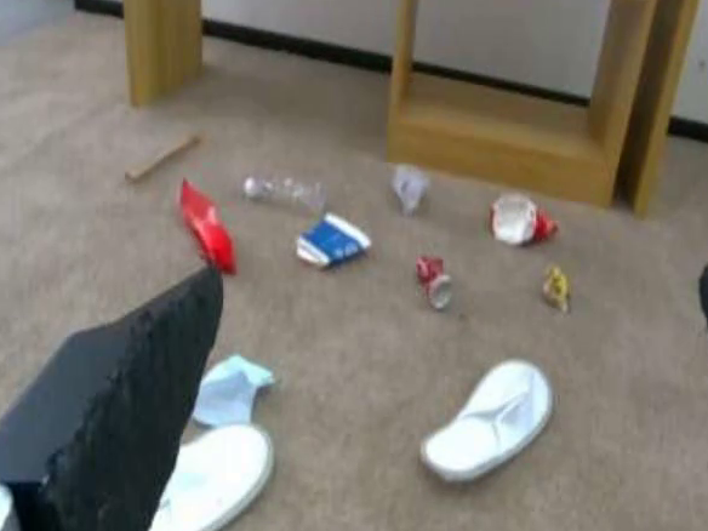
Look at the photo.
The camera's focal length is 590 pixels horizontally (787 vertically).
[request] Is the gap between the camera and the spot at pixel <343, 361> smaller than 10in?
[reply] no
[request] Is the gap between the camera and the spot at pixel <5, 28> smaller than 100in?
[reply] yes
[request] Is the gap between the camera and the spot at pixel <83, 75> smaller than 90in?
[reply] yes
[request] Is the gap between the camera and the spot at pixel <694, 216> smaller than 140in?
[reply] yes
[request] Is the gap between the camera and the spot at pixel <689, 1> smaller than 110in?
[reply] yes
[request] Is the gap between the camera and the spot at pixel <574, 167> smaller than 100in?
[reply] yes
